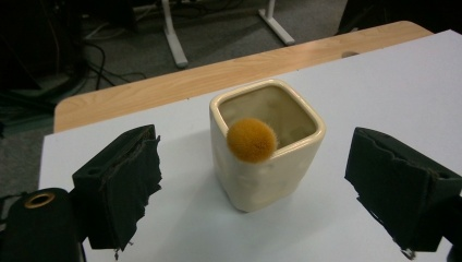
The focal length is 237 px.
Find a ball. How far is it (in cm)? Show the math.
Pixel: (251, 141)
Endpoints: (234, 123), (268, 157)
Apparent size = √((268 - 234)² + (157 - 123)²) = 48 px
Real size ≈ 2.8 cm
Distance from the camera = focal length · real size / apparent size = 237 · 2.8 / 48 = 13.8 cm
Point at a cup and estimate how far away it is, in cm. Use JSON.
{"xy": [262, 180], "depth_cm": 18.8}
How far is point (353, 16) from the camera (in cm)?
136.7
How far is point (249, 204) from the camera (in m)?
0.23
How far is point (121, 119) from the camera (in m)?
0.33
